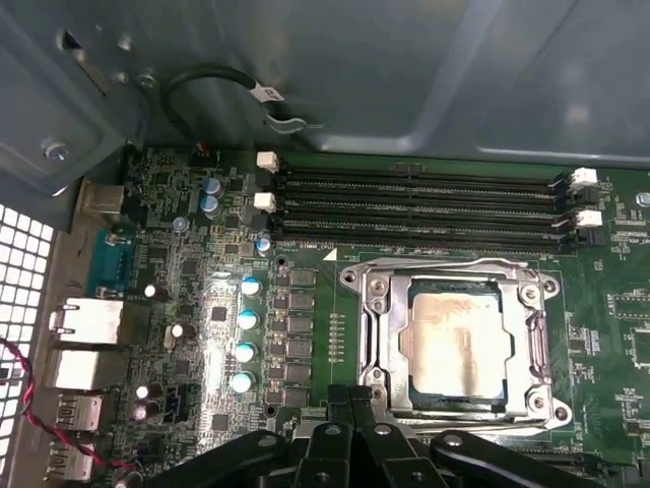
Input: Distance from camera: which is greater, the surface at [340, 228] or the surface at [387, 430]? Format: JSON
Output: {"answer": "surface at [340, 228]"}
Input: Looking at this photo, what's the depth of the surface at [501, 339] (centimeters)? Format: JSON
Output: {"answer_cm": 17.6}
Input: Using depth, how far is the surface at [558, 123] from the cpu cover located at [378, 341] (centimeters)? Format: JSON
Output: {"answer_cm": 12.2}
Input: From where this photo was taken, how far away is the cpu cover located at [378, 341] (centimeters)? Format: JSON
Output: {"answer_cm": 17.7}
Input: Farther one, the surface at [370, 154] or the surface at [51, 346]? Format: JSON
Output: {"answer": "surface at [370, 154]"}
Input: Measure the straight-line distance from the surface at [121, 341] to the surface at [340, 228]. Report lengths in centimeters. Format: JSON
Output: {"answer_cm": 10.5}
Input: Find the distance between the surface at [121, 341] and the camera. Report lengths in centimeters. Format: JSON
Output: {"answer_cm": 15.6}
